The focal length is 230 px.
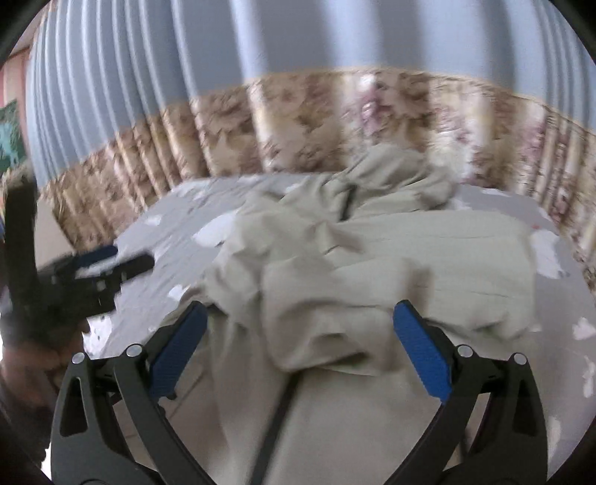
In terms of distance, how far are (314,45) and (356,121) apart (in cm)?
21.8

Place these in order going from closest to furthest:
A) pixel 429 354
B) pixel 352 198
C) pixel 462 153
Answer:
pixel 429 354 < pixel 352 198 < pixel 462 153

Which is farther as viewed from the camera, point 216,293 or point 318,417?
point 216,293

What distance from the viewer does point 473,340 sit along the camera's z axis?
173 mm

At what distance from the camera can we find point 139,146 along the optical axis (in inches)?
24.04

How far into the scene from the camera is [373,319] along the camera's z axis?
7.01 inches

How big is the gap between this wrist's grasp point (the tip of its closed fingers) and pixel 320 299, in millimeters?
78

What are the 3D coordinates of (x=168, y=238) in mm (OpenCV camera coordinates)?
(-265, -1, 420)

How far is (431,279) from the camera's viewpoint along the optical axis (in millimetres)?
214

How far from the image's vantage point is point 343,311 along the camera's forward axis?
194 millimetres

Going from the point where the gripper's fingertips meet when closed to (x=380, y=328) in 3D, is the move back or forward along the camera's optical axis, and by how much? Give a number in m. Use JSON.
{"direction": "forward", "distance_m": 0.041}

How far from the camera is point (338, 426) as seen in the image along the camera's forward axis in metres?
0.148

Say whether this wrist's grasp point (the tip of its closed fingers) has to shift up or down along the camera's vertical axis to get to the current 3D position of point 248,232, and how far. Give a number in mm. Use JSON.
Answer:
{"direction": "up", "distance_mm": 45}

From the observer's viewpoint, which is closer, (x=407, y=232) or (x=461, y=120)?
(x=407, y=232)

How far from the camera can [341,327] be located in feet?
0.597

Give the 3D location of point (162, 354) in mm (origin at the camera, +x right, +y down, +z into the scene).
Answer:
(-49, 42, 65)

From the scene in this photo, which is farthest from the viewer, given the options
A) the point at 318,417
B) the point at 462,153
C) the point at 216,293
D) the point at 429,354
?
the point at 462,153

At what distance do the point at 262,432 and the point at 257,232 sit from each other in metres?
0.217

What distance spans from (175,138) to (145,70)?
0.908ft

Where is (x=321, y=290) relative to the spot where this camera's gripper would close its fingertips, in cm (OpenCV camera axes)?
(2.0, 1.1, 7.8)

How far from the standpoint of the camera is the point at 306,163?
0.588 metres

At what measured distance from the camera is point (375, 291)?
0.642 feet

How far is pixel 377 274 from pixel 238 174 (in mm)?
597

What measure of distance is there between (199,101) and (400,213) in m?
0.566

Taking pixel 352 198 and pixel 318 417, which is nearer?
pixel 318 417

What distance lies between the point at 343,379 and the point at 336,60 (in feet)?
1.964

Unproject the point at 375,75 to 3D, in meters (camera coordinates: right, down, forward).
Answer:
(0.166, -0.351, 0.384)
